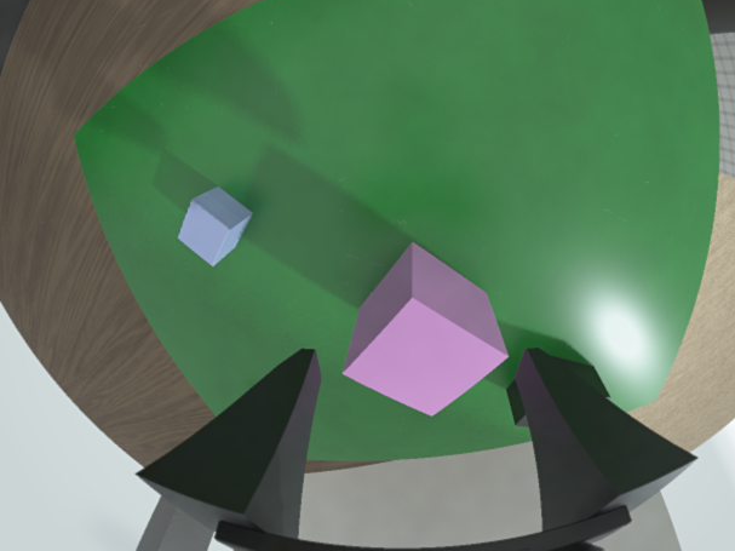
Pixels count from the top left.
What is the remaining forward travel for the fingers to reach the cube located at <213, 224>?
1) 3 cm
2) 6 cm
2) 6 cm

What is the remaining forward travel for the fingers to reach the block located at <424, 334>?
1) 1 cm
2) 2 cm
2) 2 cm

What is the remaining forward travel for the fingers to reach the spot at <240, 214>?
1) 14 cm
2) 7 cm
2) 7 cm

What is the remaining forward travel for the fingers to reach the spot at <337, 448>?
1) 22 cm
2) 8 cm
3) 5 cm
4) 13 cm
2) 8 cm

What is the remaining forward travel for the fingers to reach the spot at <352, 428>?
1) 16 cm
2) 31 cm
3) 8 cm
3) 8 cm

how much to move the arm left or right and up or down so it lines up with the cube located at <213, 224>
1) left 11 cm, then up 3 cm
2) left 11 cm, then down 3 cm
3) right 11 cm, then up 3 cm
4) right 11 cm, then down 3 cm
1) left 11 cm, then up 3 cm

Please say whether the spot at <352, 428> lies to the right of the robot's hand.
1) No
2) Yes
1) No

